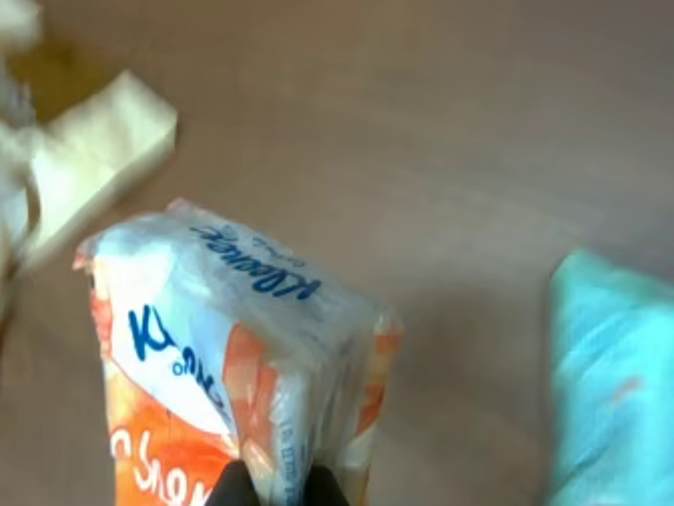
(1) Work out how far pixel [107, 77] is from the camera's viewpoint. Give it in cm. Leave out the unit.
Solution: 33.7
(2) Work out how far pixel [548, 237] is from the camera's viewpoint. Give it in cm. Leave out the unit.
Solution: 28.5
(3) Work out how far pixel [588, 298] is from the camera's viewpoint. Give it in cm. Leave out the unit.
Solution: 26.6
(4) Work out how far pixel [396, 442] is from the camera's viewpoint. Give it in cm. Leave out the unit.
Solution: 28.9
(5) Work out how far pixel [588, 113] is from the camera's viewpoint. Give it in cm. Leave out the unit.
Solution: 28.7
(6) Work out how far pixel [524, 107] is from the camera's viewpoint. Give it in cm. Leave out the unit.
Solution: 29.3
